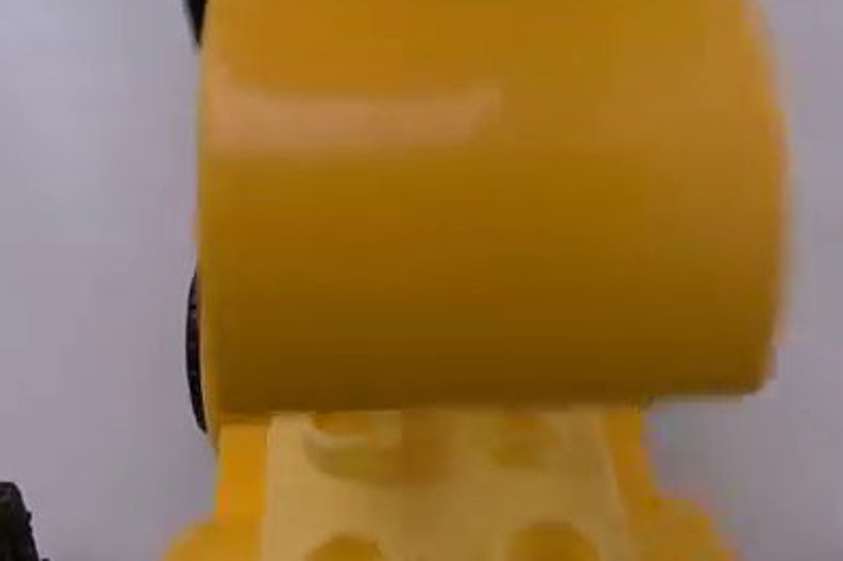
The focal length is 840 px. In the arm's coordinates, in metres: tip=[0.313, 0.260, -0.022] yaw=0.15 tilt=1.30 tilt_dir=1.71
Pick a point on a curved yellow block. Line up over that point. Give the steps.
Curved yellow block: at (479, 188)
Spot straight below the gripper: (444, 525)
Error right in the picture: about 0.000 m
Error up in the picture: about -0.012 m, after correcting for the viewing angle (in raw pixels, the point is above the landing spot)
Picture right, in the arm's axes = (cos(yaw), sin(yaw)) = (cos(0.15), sin(0.15)) = (0.989, 0.149)
Picture up, in the arm's axes = (-sin(yaw), cos(yaw)) = (-0.149, 0.989)
Move = error right * picture right + error up * picture up = 0.000 * (0.989, 0.149) + (-0.012) * (-0.149, 0.989) = (0.002, -0.012) m
Goal = tip + move = (0.313, 0.260) + (0.002, -0.012) = (0.315, 0.248) m
Distance to move = sqrt(0.002^2 + (-0.012)^2) = 0.012 m
Lined up before moving (within 0.02 m)? 0.012 < 0.02, so yes
